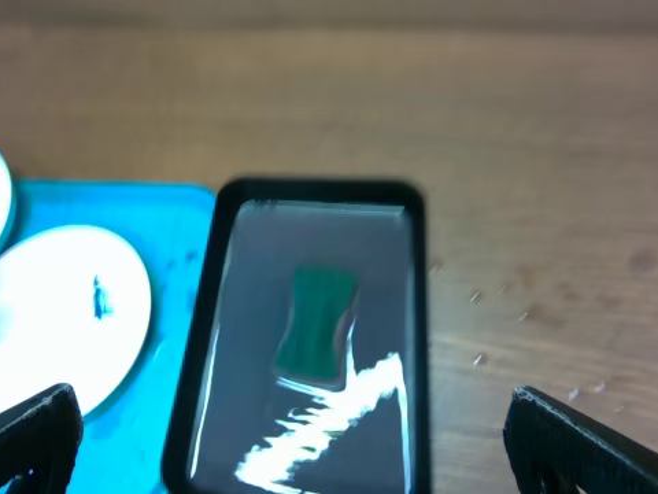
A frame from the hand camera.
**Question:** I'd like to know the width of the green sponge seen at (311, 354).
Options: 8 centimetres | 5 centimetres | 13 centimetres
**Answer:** 5 centimetres

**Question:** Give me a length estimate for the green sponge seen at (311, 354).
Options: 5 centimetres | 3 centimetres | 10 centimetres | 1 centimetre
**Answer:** 10 centimetres

